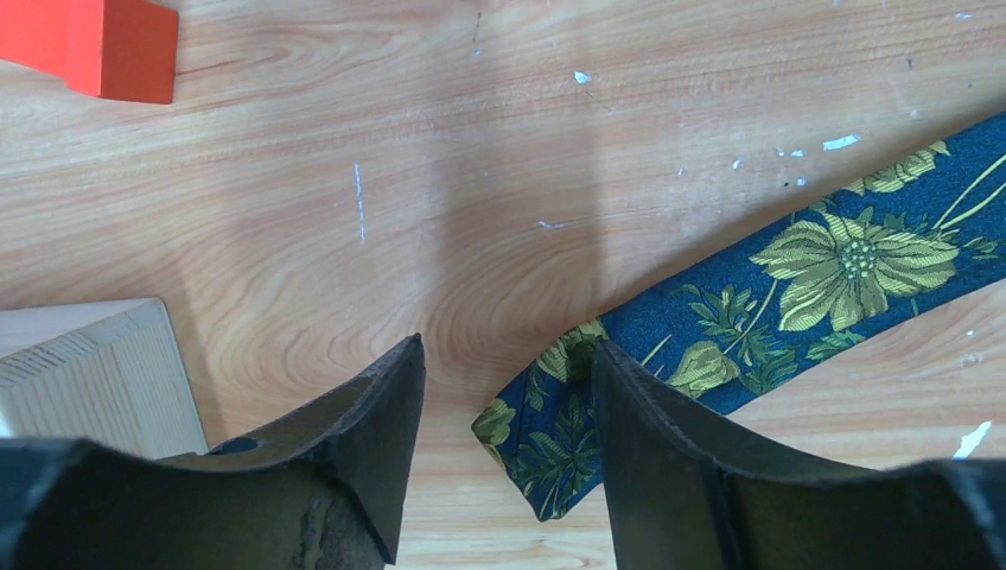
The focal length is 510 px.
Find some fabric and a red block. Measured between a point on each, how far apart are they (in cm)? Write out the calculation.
Fabric: pixel (864, 260), depth ≈ 13.1 cm
Red block: pixel (99, 42), depth ≈ 11.9 cm
Difference across the image ≈ 19.5 cm
Depth difference = 13.1 - 11.9 = 1.2 cm
Straight-line distance = √(difference across the image² + depth difference²) = √(19.5² + 1.2²) = 19.5 cm
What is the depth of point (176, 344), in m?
0.165
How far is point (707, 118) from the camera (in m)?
0.135
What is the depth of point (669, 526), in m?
0.077
